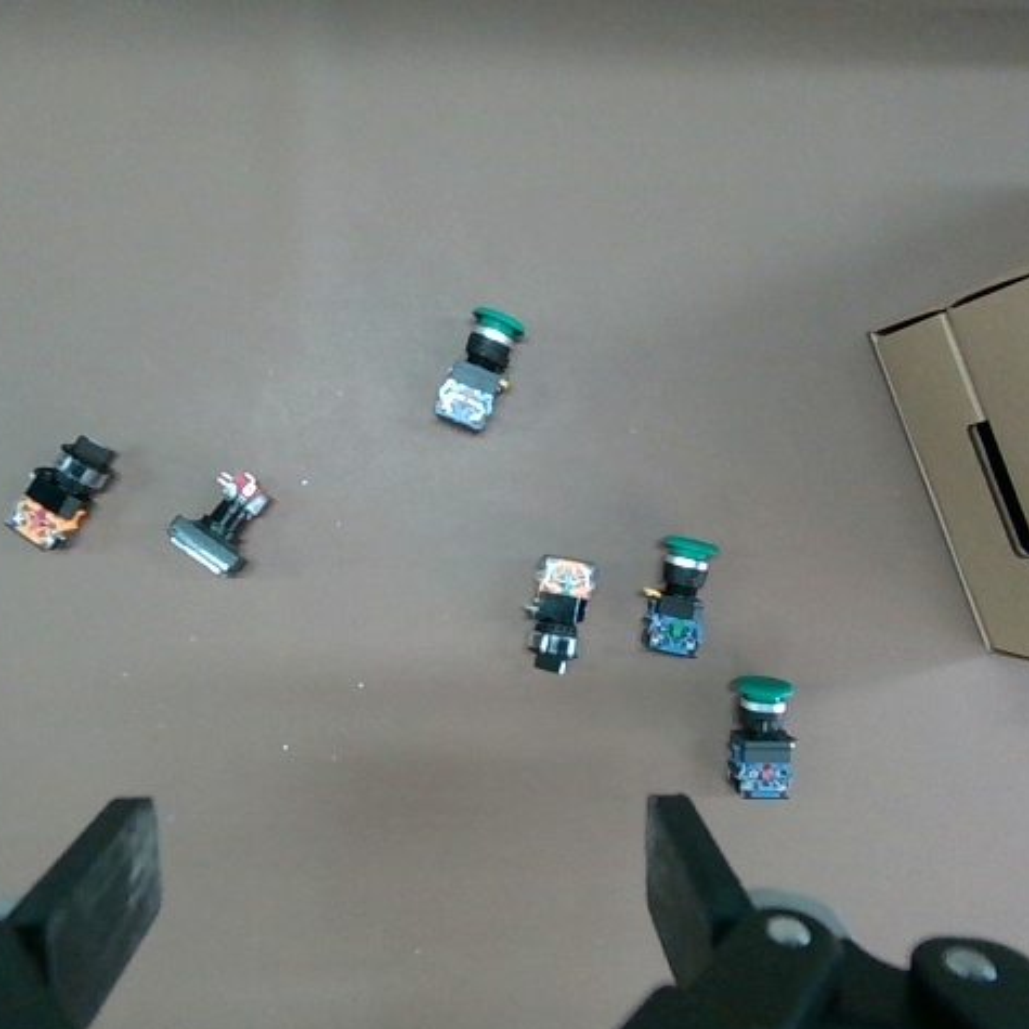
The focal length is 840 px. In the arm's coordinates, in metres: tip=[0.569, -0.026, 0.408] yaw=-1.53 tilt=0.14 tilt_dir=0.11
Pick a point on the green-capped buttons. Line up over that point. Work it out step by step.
Green-capped buttons: pixel (679, 596)
Where the gripper would land: (443, 624)
Error right in the image: about 0.159 m
Error up in the image: about 0.019 m
Image right, in the arm's axes = (cos(yaw), sin(yaw)) = (cos(-1.53), sin(-1.53)) = (0.041, -0.999)
Image up, in the arm's axes = (-sin(yaw), cos(yaw)) = (0.999, 0.041)
Move = error right * image right + error up * image up = 0.159 * (0.041, -0.999) + 0.019 * (0.999, 0.041) = (0.025, -0.158) m
Target = tip + move = (0.569, -0.026) + (0.025, -0.158) = (0.594, -0.184) m
Distance to move = sqrt(0.025^2 + (-0.158)^2) = 0.160 m
Lined up before moving (within 0.02 m)? 0.160 >= 0.02, so no
